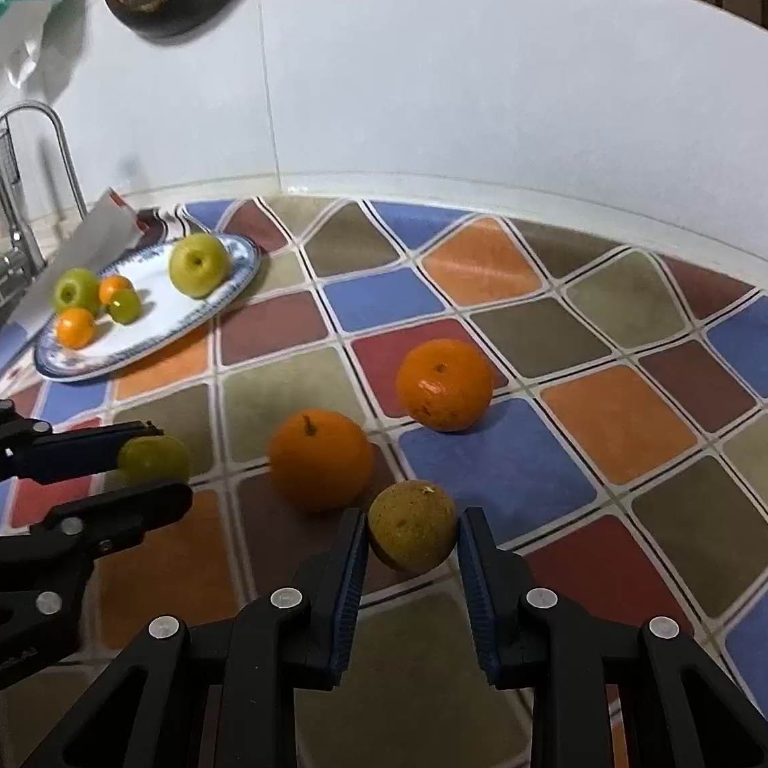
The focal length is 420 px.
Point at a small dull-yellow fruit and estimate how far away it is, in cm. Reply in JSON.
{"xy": [412, 517], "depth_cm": 11.1}
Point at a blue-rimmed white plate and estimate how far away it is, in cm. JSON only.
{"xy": [169, 313], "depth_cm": 27.2}
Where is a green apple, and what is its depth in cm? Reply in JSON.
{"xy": [198, 265], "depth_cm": 26.3}
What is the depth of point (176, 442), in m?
0.14
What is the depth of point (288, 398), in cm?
21.0
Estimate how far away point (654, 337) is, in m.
0.24
